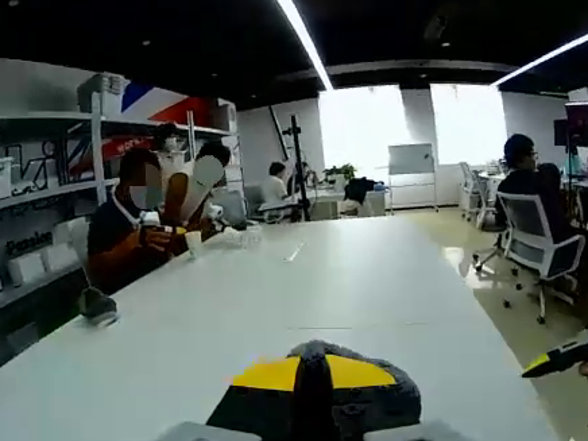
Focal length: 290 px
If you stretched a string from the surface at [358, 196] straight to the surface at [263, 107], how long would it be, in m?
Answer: The segment joining the surface at [358, 196] and the surface at [263, 107] has a length of 3.779 meters.
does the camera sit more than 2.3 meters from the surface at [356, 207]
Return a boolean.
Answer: true
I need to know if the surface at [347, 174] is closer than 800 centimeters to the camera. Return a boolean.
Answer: true
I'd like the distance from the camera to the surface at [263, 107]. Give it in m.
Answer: Along the camera's viewing axis, the surface at [263, 107] is 5.926 meters out.
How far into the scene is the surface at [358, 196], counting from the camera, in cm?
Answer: In this image, the depth of the surface at [358, 196] is roughly 323.0 centimeters.
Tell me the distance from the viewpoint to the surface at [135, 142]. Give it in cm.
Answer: Looking through the camera, the surface at [135, 142] is about 302.1 centimeters away.
